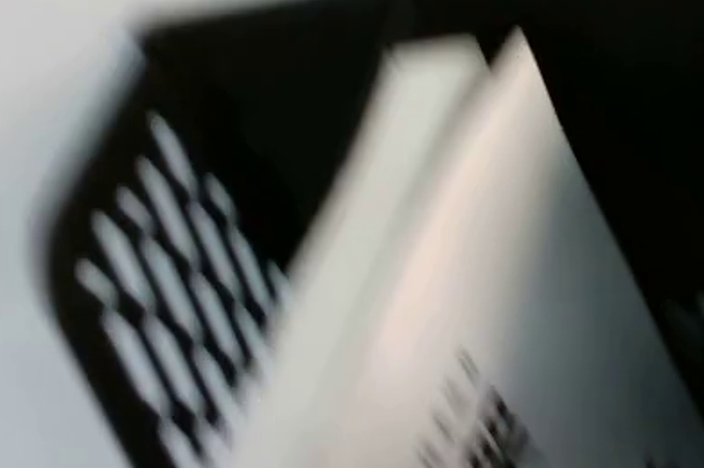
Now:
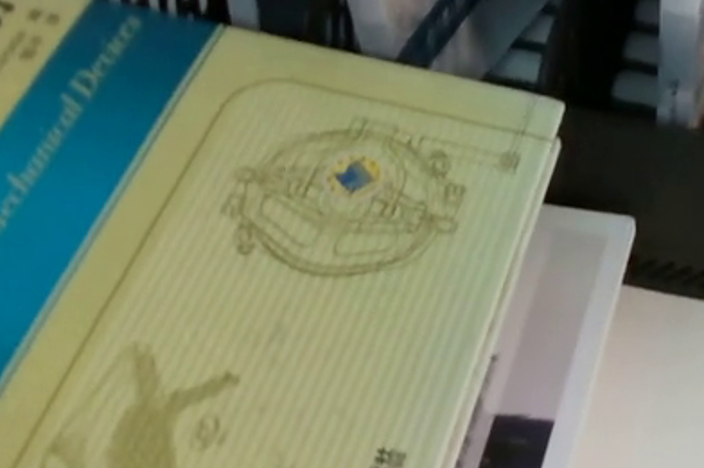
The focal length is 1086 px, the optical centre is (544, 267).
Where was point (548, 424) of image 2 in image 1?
out of view
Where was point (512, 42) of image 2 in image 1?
out of view
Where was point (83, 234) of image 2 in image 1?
out of view
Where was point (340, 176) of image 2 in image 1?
out of view
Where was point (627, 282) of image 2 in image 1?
out of view
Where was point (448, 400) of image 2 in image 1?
out of view
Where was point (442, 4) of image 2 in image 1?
out of view
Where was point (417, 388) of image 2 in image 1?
out of view
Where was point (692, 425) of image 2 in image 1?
out of view
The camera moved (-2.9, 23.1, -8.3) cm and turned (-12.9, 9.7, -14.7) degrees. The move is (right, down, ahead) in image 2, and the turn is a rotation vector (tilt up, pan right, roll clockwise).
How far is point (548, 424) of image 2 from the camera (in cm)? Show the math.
In image 1: out of view, so can't triangulate
Depth by eye ≈ 33.9 cm
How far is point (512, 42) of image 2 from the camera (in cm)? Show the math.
In image 1: out of view, so can't triangulate
Depth by eye ≈ 48.0 cm
